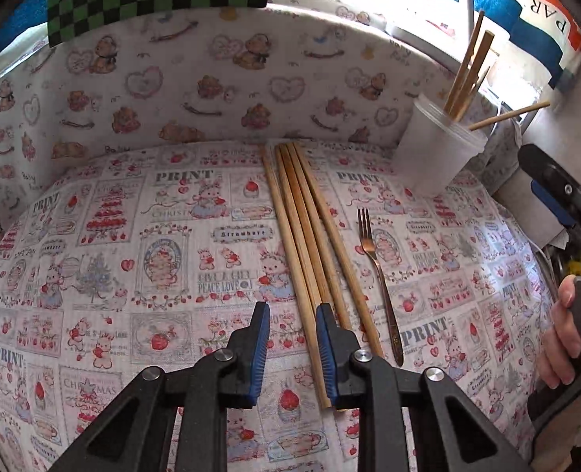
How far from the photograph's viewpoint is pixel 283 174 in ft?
0.708

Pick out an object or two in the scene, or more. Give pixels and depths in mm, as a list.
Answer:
- printed tablecloth (134,260): 143 mm
- fork (378,268): 176 mm

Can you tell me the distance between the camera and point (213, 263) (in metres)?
0.156

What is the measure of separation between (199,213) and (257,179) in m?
0.063

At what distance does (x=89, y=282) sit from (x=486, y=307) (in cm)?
35.2

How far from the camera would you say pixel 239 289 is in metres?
0.150

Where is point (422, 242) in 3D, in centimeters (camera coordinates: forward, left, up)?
(21.1, -12.9, -0.5)

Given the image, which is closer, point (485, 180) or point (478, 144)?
point (478, 144)

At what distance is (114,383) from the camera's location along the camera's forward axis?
94 millimetres

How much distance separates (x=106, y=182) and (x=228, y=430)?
0.226 m

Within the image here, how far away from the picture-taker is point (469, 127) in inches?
8.05

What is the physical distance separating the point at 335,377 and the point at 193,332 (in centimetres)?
9.3

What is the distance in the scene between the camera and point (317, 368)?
0.126m

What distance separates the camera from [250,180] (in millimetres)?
209

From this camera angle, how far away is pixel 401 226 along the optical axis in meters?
0.217

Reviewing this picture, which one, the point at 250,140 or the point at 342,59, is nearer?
the point at 342,59

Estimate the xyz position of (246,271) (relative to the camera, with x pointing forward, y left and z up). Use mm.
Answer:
(158, 29, -23)

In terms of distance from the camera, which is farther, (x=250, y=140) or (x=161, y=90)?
(x=250, y=140)
